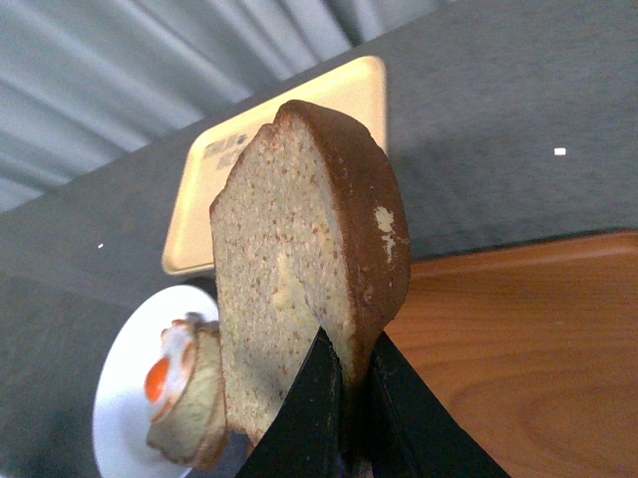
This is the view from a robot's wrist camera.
**Which of these is closer to the viewer: the surface at (84,86) or the surface at (121,345)? Answer in JSON.**
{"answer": "surface at (121,345)"}

**Which is at less depth: the surface at (331,429) or the surface at (225,336)? Answer in JSON.**
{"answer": "surface at (331,429)"}

**From where the camera is, is the surface at (281,130) the more distant one compared to the surface at (500,274)? Answer in JSON.**
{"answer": false}

**The surface at (225,336) is how far from the surface at (44,54) (meters)? Answer in JSON.**
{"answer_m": 0.596}

**what depth is the surface at (44,54) at
(in meters) Answer in JSON.**
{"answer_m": 0.546}

